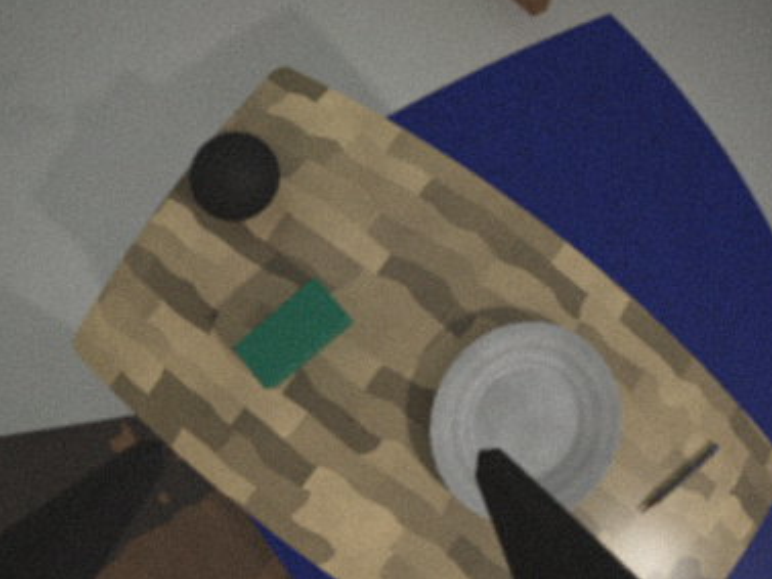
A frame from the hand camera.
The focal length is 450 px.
sideways and vertical correction to aim the gripper at the pencil in meters? A rough figure will do. -> right 0.28 m and down 0.12 m
How big a vertical shift, in the gripper's own frame, aims the gripper at the ball in meters? A rough figure will do. -> up 0.09 m
Tell me the gap between the fingertips and the block. (in meters) A rough figure will do. -> approximately 0.19 m
Measured only along the gripper's pointing direction, how far away from the fingertips is the ball in meters? A rough figure will do. -> approximately 0.20 m
What planar move lines the claw up with the surface at column 752, row 465, no forward motion in meters? A rough figure will do. -> right 0.37 m and down 0.12 m
What advance is still needed to bring the fingertips level with the plate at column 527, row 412 in meters? A rough figure will do. -> approximately 0.19 m
